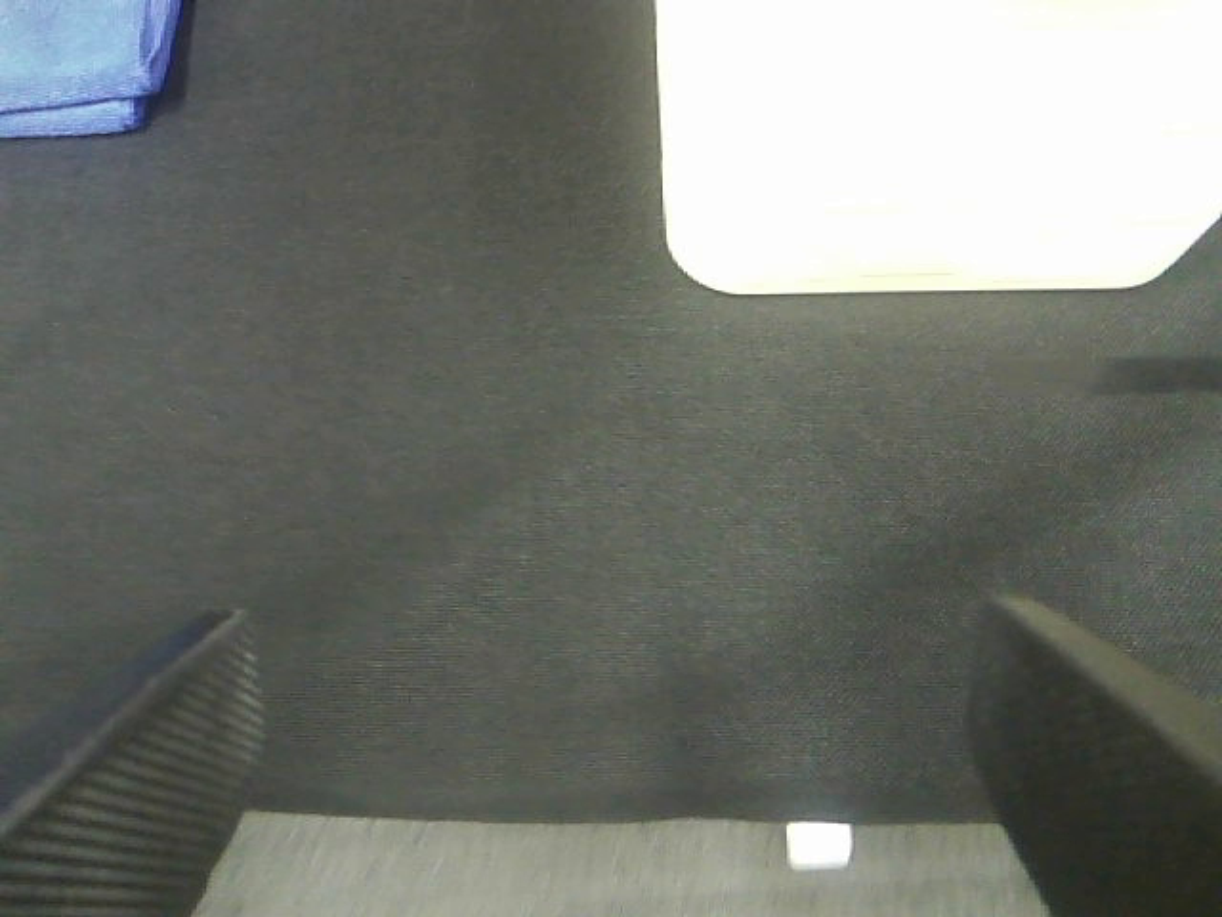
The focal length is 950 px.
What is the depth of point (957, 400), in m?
0.369
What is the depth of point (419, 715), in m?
0.318
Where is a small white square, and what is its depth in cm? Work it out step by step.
Position in the image: (820, 841)
Edges: (787, 846), (852, 846)
Apparent span = 852 − 787 = 65 px
True span ≈ 2.0 cm
Depth = focal length × true span ÷ apparent span = 950 × 2.0 ÷ 65 = 29.2 cm
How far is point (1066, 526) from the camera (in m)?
0.345
